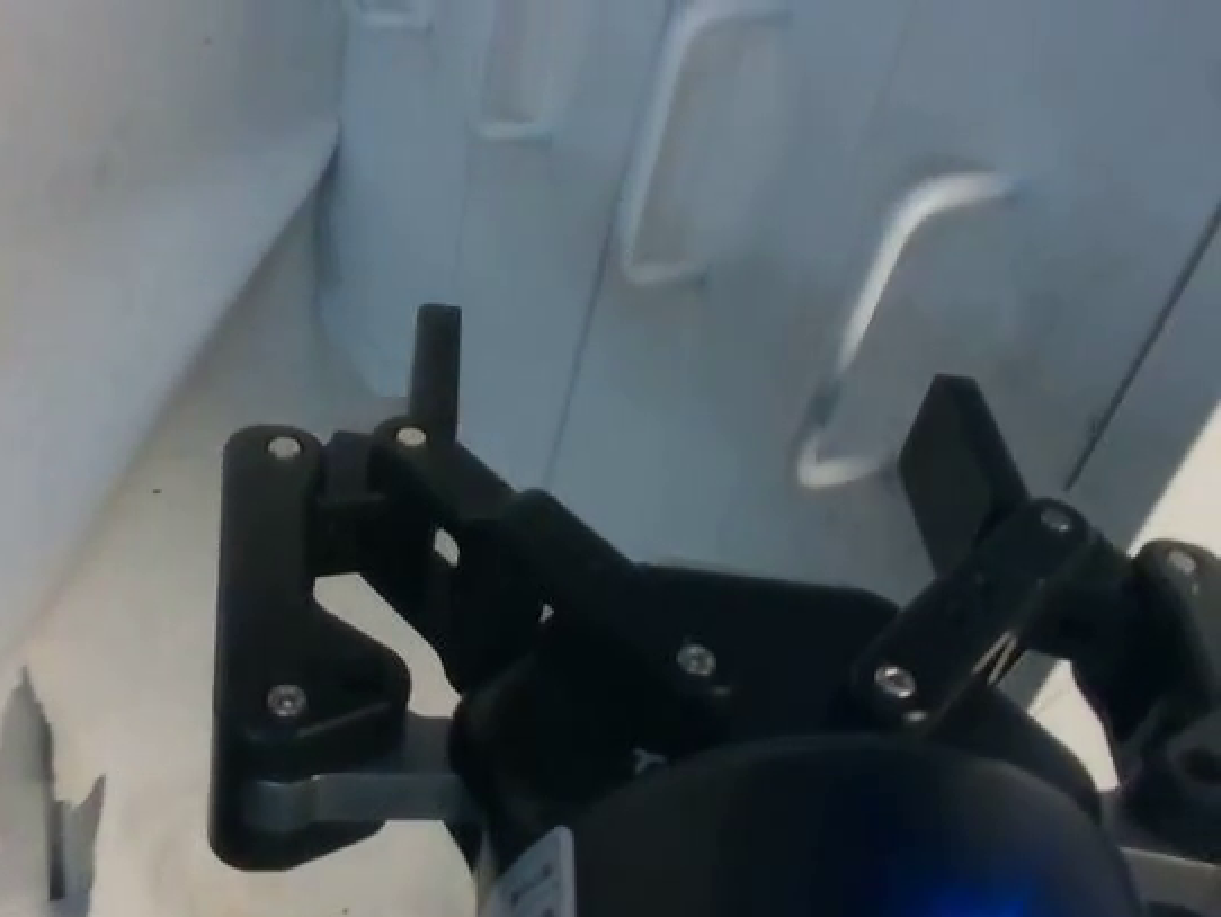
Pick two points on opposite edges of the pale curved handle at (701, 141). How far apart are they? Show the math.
True span ~ 2.4 cm
Edges: (643, 126), (745, 154)
Span in pixels = sqrt((745 - 643)**2 + (154 - 126)**2) = 106 px
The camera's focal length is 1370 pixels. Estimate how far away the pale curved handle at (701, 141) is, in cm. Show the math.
Distance from the camera = focal length * true span / span in pixels = 1370 * 2.4 / 106 = 31.0 cm
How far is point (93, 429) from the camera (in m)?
0.527
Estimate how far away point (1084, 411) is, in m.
0.241
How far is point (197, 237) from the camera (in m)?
0.500
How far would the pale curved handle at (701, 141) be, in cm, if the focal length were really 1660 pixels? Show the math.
Distance from the camera = focal length * true span / span in pixels = 1660 * 2.4 / 106 = 37.6 cm
